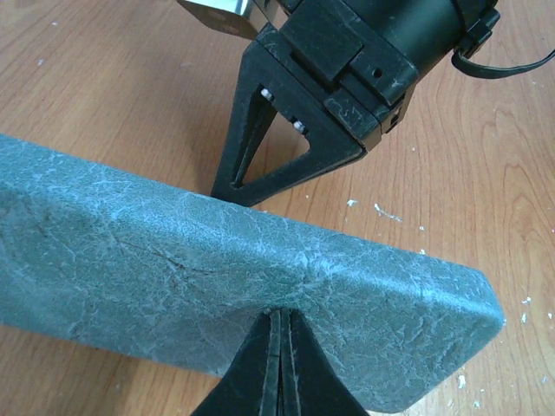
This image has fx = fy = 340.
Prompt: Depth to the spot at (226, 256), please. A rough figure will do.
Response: about 3 in

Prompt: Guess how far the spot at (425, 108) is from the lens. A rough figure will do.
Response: about 11 in

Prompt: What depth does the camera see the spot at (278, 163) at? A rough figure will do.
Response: about 8 in

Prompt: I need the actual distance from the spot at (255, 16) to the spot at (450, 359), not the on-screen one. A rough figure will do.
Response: about 7 in

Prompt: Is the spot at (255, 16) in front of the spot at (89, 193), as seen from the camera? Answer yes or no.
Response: no

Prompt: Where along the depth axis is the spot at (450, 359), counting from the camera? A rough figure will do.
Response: about 4 in

